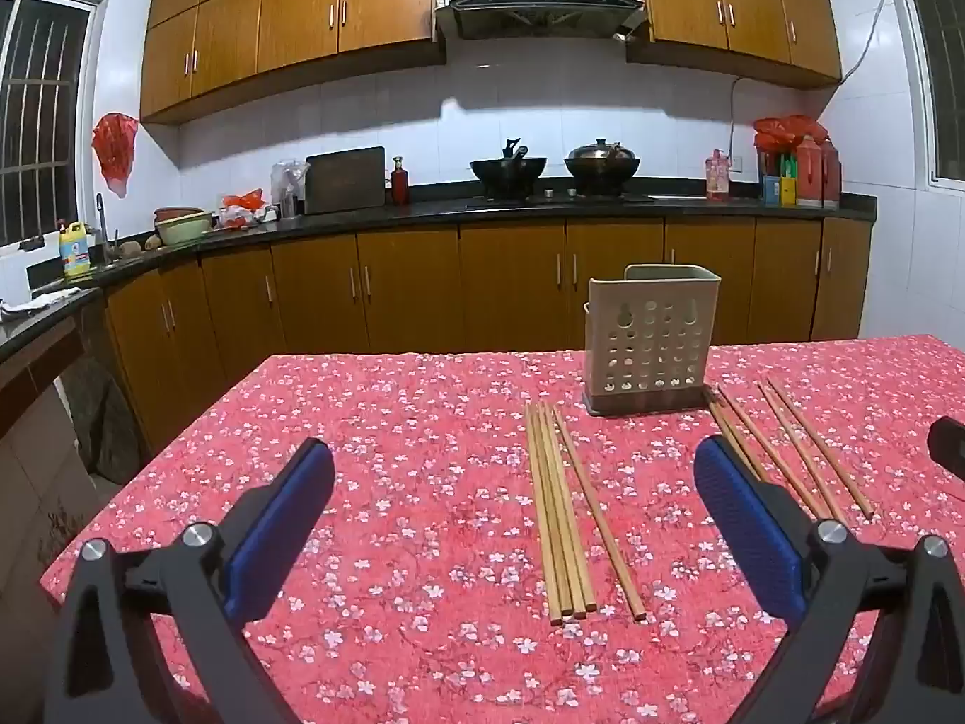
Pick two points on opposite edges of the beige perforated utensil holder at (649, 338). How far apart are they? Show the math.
Physical size ≈ 16.0 cm
Edge pixels: (651, 412), (652, 263)
Apparent size = sqrt((652 - 651)^2 + (412 - 263)^2) = 149 px
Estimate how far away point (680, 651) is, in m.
0.179
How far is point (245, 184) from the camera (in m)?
1.941
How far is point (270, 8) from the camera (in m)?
1.345
